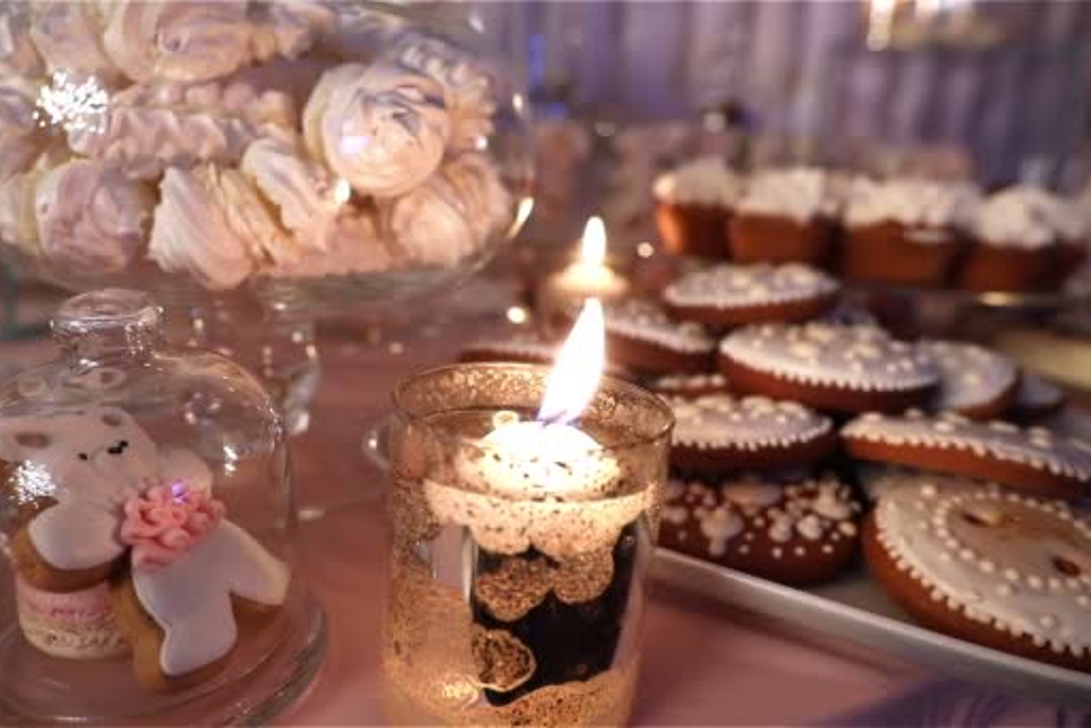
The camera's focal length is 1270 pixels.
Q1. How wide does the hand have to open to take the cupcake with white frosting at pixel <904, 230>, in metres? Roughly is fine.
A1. about 0.07 metres

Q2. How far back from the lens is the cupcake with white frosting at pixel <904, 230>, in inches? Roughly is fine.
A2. about 24 inches

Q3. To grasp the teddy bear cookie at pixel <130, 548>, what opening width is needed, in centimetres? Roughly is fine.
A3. about 6 centimetres

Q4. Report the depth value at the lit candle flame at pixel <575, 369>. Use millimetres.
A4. about 307 millimetres

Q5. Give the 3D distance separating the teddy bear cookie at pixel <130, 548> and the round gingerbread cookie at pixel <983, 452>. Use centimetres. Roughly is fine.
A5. about 25 centimetres

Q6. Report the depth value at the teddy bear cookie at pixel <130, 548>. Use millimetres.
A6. about 308 millimetres

